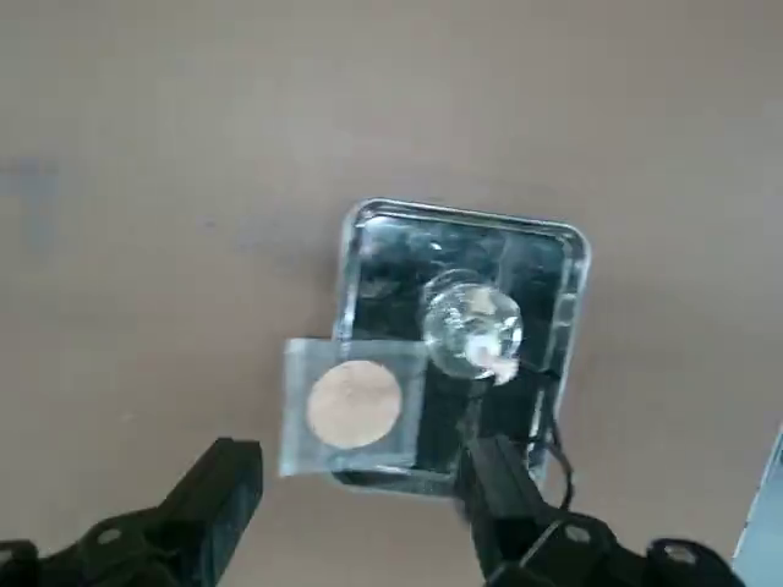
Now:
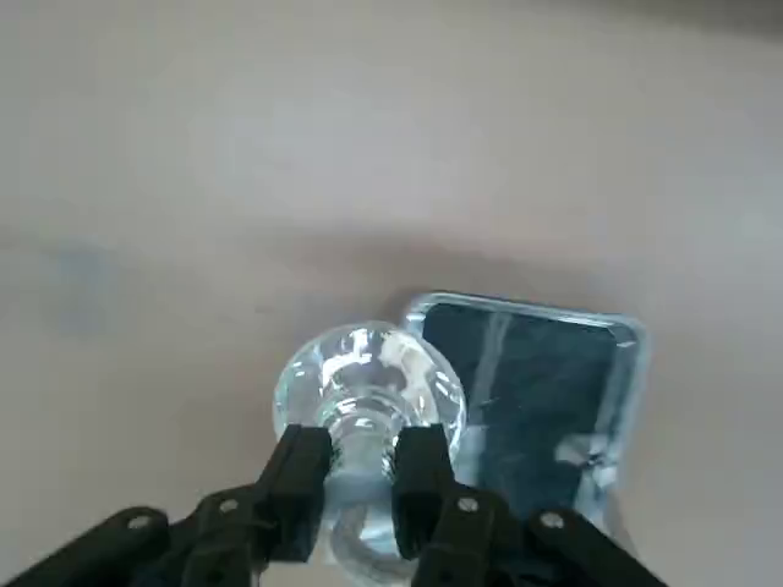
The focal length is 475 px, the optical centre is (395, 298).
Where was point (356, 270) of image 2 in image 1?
[302, 179]
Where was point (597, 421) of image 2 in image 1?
[546, 333]
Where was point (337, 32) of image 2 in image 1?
out of view
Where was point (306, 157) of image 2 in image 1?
[250, 64]
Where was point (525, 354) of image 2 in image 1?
[471, 263]
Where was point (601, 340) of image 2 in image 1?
[548, 249]
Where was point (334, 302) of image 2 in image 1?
[281, 211]
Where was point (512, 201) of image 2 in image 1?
[453, 106]
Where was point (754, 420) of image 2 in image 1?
[705, 333]
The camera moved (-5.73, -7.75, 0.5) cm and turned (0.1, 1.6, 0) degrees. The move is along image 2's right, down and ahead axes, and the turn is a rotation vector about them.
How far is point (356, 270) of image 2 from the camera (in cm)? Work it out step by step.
Same point in image 1: (302, 179)
Lens distortion: small
Corrected for the turn = (302, 179) rotated by (-0.1, -1.6, 0) degrees = (288, 179)
Disparity in y = 179 - 270 = -91 px
Pixels from centre = 179 - 298 = -119 px
Depth = (focal length · move down - pixels from centre · move ahead) / disparity = (475 · (-7.75) - (-119) · 0.5) / (-91) = (-3681.25 - (-59.5)) / (-91) = -3621.75 / (-91) = 39.8 cm
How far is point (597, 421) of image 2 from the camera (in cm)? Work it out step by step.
Same point in image 1: (546, 333)
Lens distortion: small
Corrected for the turn = (546, 333) rotated by (-0.1, -1.6, 0) degrees = (532, 334)
Disparity in y = 334 - 421 = -87 px
Pixels from centre = 334 - 298 = 36 px
Depth = (focal length · move down - pixels from centre · move ahead) / disparity = (475 · (-7.75) - 36 · 0.5) / (-87) = (-3681.25 - 18) / (-87) = -3699.25 / (-87) = 42.5 cm
